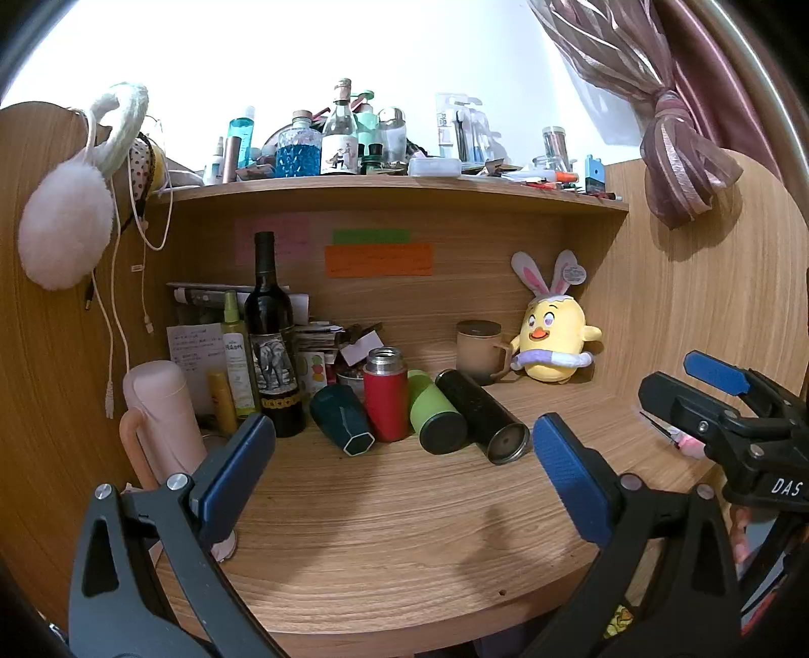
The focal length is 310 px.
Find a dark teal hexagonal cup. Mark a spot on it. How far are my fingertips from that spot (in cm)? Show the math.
Where the fingertips would meet: pixel (404, 410), depth ≈ 13.1 cm
Dark teal hexagonal cup: pixel (343, 418), depth ≈ 39.4 cm
Forward = object depth - fingertip depth = 39.4 - 13.1 = 26.3 cm
Right of the fingertips ≈ -8.1 cm
Down from the fingertips ≈ 8.4 cm
Straight-line distance = sqrt(forward^2 + right^2 + down^2) = sqrt(26.3^2 + (-8.1)^2 + 8.4^2) = 28.8 cm
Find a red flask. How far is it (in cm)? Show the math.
Pixel: (386, 392)
Edge pixels: (384, 346), (389, 442)
Size in pixels = sqrt((389 - 384)^2 + (442 - 346)^2) = 96 px
Physical size ≈ 13.7 cm
Distance = focal length * physical size / size in pixels = 310 * 13.7 / 96 = 44.2 cm
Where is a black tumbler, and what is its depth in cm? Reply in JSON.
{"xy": [481, 415], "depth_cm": 39.0}
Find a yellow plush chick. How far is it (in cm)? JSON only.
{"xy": [553, 344], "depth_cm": 54.7}
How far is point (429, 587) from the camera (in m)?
0.196
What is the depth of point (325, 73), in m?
0.477
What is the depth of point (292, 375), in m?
0.420
